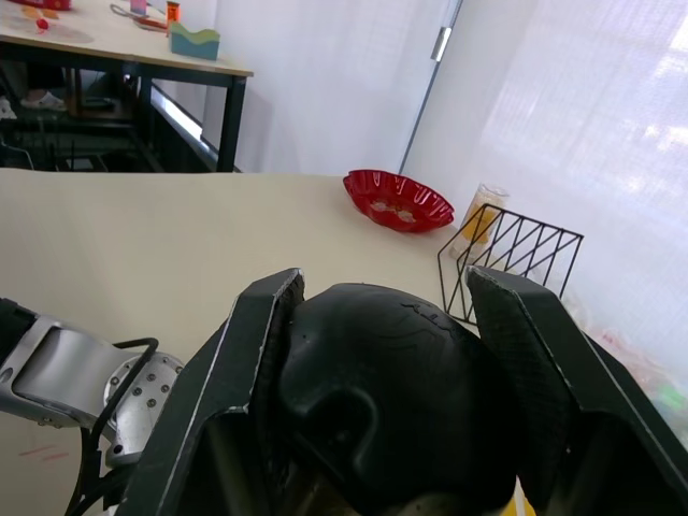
What's the camera depth reading for the spot at pixel (x=455, y=367), in m?
Answer:
approximately 0.071 m
Next, the distance between the spot at pixel (x=601, y=215) and the spot at pixel (x=399, y=228). Measure in m.
Answer:
approximately 0.404 m
Distance from camera to the spot at pixel (x=492, y=126) minus distance to the spot at pixel (x=355, y=354): what is it, in m?
Answer:
approximately 0.949 m
The spot at pixel (x=577, y=103) farther than the spot at pixel (x=27, y=348) by, in m?
Answer:
approximately 0.592 m
I want to know how far the spot at pixel (x=399, y=228) is from the camera. Measure in m.
Answer:
approximately 0.863 m
